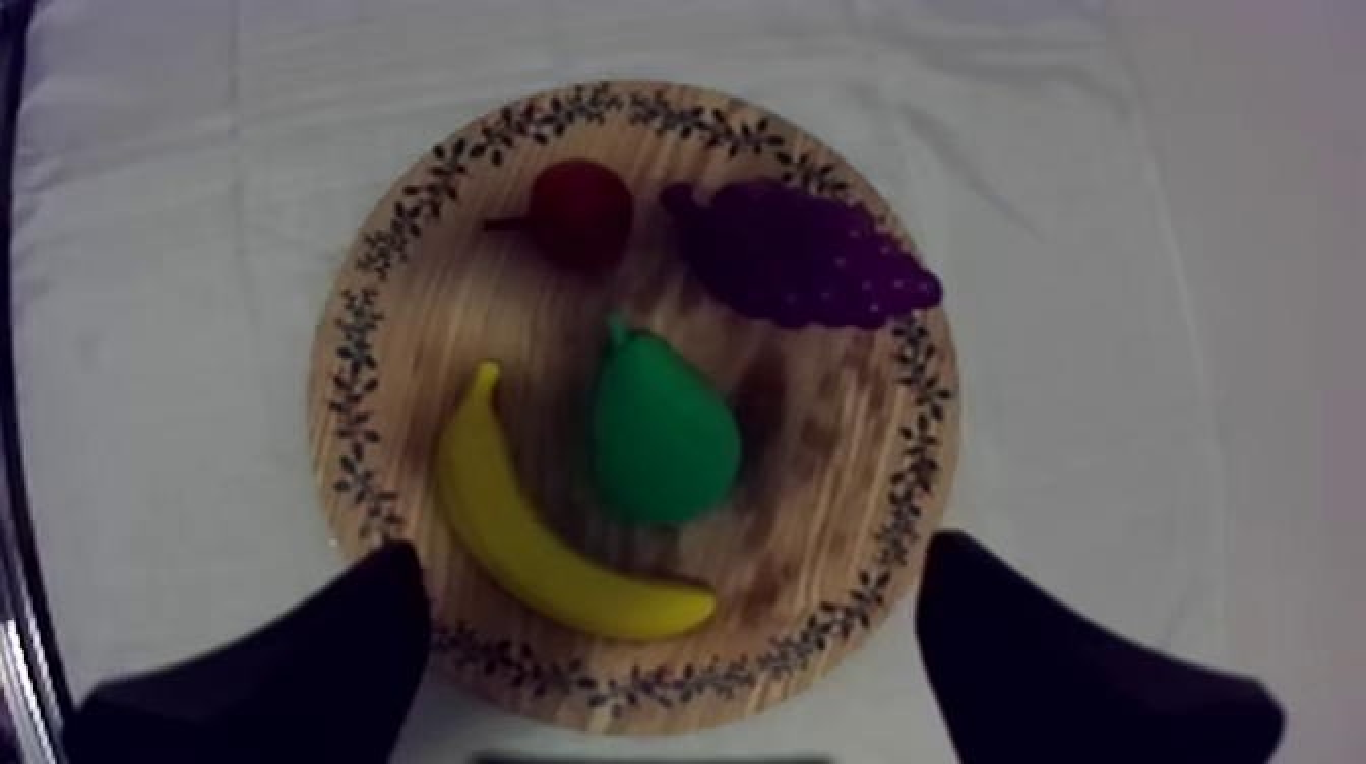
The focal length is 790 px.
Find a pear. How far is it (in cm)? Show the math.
Pixel: (665, 431)
Opposite edges: (666, 344), (666, 523)
Apparent span = 523 - 344 = 179 px
Actual span: about 7.3 cm
Distance from the camera = focal length * actual span / apparent span = 790 * 7.3 / 179 = 32.2 cm
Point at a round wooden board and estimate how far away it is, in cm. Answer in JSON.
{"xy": [448, 301], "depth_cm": 33.8}
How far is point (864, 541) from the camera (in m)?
0.364
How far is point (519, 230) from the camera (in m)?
0.348
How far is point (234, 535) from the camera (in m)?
0.312
